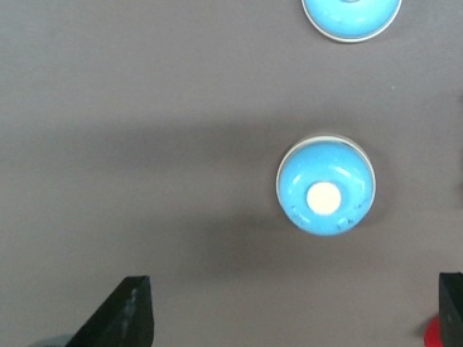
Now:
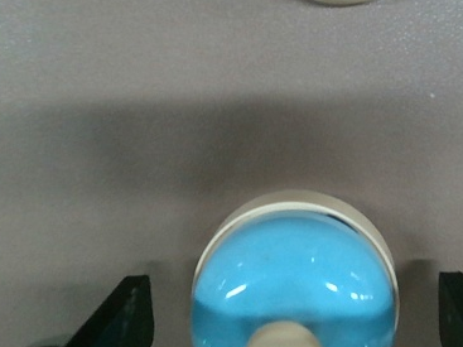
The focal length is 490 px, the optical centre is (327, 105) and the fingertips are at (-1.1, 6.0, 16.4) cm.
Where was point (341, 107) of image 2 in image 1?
[348, 93]
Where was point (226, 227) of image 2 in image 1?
[294, 148]
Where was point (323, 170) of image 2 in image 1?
[339, 123]
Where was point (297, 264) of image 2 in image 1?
[328, 162]
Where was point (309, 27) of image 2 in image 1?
[334, 53]
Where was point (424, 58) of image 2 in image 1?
[389, 69]
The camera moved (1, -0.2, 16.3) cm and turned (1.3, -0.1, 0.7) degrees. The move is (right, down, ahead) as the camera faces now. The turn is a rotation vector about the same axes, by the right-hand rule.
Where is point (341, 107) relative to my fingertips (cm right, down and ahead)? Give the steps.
Same point in image 1: (348, 93)
Lens distortion: small
Corrected for the turn = (348, 93) rotated by (-1.3, 0.1, -0.7) degrees = (349, 104)
Disparity in x = 349 - 341 = 8 px, too small to triangulate
Estimated depth ≈ 15.2 cm
Right of the camera = (x - centre x) * depth / focal length = (341 - 327) * 15.2 / 490 = 0.4 cm
Down from the camera = (y - centre y) * depth / focal length = (107 - 105) * 15.2 / 490 = 0.1 cm
From the fingertips = (right, down, depth) - fingertips = (0.4, 0.1, 15.2) - (-1.1, 6.0, 16.4) = (1.5, -5.9, -1.2) cm
Between the fingers? no
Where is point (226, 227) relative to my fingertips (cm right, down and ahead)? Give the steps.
Same point in image 1: (294, 148)
Lens distortion: small
Corrected for the turn = (294, 148) rotated by (-1.3, 0.1, -0.7) degrees = (295, 160)
Disparity in x = 295 - 226 = 69 px
Pixels from centre = 295 - 327 = -32 px
Depth = (focal length * move right - pixels from centre * move ahead) / disparity = (490 * 1 - (-32) * 16.3) / 69 = (490 - (-521.6)) / 69 = 1011.6 / 69 = 14.7 cm
Right of the camera = (x - centre x) * depth / focal length = (226 - 327) * 14.7 / 490 = -3.0 cm
Down from the camera = (y - centre y) * depth / focal length = (227 - 105) * 14.7 / 490 = 3.7 cm
From the fingertips = (right, down, depth) - fingertips = (-3.0, 3.7, 14.7) - (-1.1, 6.0, 16.4) = (-1.9, -2.3, -1.7) cm
Between the fingers? no
